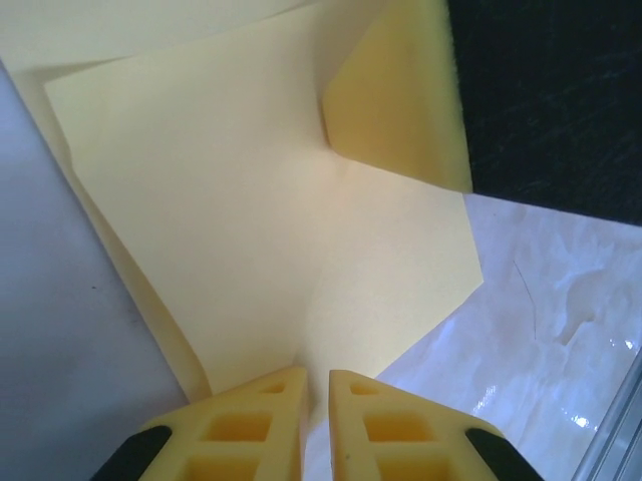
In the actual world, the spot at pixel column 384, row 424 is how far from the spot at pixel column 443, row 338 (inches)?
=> 2.3 inches
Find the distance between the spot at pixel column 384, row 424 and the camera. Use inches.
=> 2.8 inches
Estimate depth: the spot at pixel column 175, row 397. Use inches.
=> 3.1 inches
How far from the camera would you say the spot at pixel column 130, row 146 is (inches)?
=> 2.7 inches
